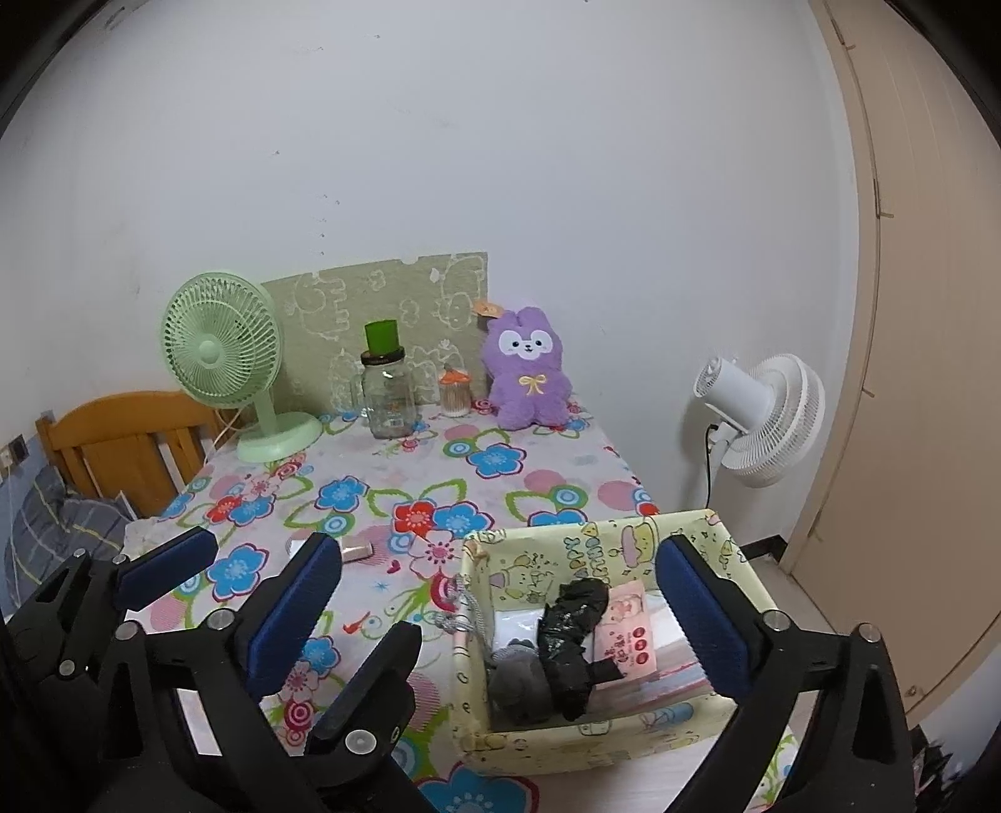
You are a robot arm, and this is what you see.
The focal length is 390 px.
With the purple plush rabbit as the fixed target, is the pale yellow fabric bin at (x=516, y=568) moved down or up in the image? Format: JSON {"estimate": "up"}
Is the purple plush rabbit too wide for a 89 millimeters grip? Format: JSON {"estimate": true}
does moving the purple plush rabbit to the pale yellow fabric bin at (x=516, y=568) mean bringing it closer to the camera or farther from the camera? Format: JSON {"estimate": "closer"}
